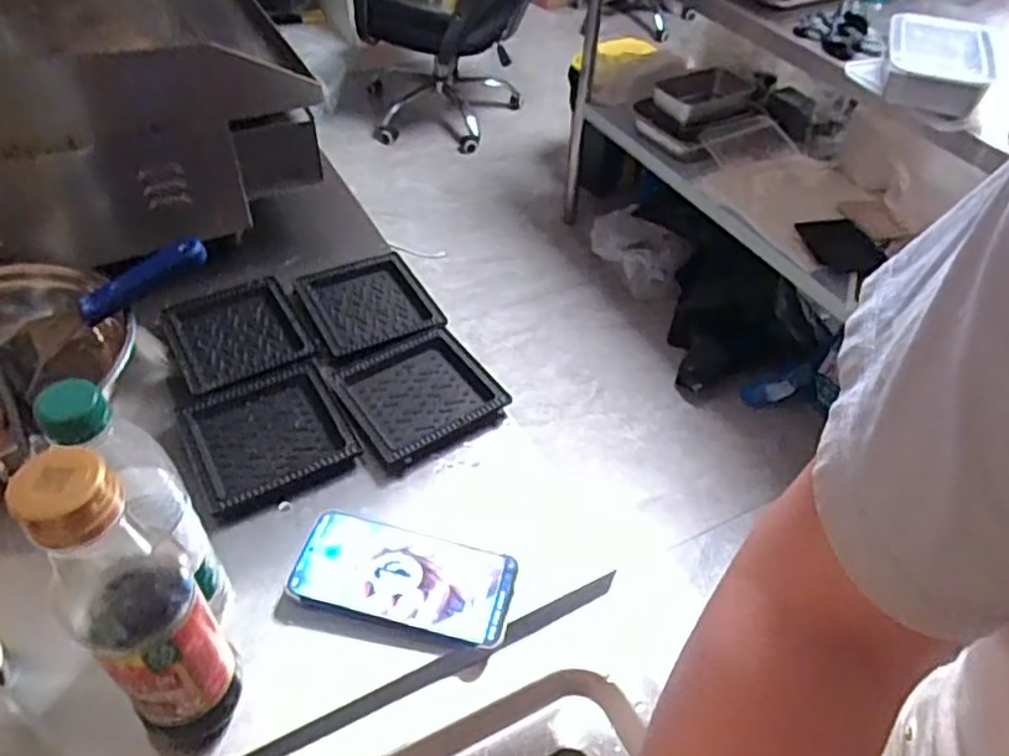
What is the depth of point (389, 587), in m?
0.550
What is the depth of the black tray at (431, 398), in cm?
70.0
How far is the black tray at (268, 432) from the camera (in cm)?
65.7
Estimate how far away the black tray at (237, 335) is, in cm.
74.5
